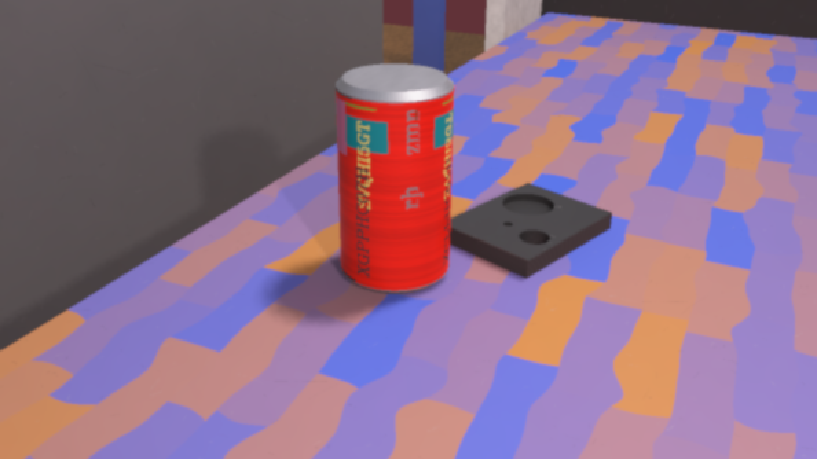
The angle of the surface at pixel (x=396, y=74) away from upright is 90 degrees.
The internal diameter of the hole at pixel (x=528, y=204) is 3.6 centimetres.
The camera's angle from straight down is 63 degrees.
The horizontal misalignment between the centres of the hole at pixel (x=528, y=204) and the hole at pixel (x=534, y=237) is 5.0 centimetres.
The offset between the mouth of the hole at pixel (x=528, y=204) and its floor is 0.5 centimetres.
